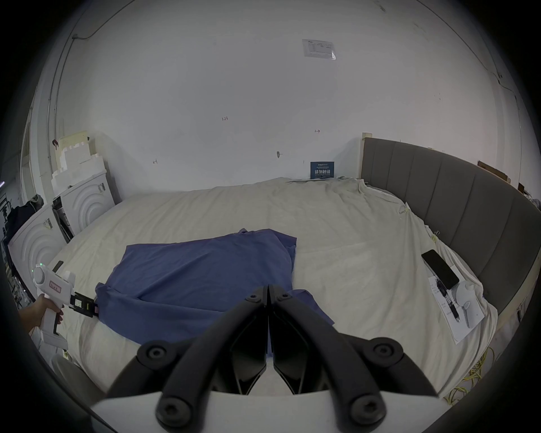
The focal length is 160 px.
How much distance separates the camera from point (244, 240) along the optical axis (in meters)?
0.46

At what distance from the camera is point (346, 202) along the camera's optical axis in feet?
2.22

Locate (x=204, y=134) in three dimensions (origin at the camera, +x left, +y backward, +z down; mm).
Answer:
(468, -969, -576)

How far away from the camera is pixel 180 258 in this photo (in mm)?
433

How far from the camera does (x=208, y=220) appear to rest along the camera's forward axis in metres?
0.63

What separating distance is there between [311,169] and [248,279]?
943 mm

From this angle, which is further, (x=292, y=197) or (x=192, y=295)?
(x=292, y=197)

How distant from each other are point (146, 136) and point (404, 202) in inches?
69.23

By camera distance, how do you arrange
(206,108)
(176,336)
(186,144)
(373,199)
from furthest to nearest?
(186,144) > (206,108) > (373,199) > (176,336)

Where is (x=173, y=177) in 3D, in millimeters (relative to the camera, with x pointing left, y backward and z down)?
(780, -1110, -315)

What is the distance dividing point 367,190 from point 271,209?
531 millimetres

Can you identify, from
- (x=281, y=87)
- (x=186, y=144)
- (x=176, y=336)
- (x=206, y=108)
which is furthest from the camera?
(x=186, y=144)

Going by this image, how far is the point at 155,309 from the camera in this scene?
0.27 meters

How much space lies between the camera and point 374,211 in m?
0.58

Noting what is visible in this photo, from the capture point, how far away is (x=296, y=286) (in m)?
0.34

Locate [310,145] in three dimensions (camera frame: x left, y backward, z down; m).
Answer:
(-0.270, -1.013, -0.495)

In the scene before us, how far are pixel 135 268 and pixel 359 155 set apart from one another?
1412 mm

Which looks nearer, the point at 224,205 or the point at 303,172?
the point at 224,205

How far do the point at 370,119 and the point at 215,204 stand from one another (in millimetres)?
1210

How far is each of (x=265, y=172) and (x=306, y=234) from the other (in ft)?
2.38

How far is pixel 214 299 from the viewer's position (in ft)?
1.04

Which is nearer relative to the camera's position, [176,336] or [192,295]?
[176,336]

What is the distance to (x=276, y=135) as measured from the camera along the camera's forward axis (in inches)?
38.76
